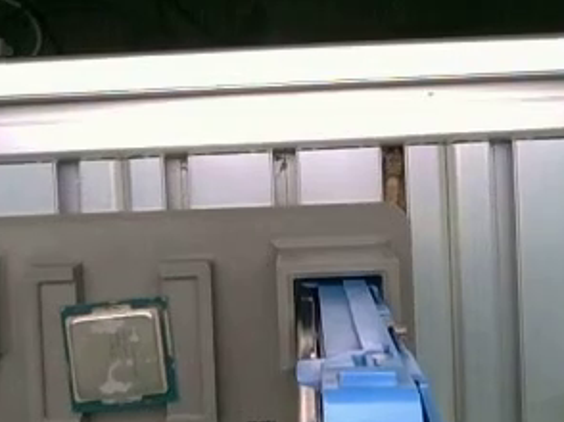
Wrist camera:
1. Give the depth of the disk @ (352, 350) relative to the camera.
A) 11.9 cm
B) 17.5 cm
B)
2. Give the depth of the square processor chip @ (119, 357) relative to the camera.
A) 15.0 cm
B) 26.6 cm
B)
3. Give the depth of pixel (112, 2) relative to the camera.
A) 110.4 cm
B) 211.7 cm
A)
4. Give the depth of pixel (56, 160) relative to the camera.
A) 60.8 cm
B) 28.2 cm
B)
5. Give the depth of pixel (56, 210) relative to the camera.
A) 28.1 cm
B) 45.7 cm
A)
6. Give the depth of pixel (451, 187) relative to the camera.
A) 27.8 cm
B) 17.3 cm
A)
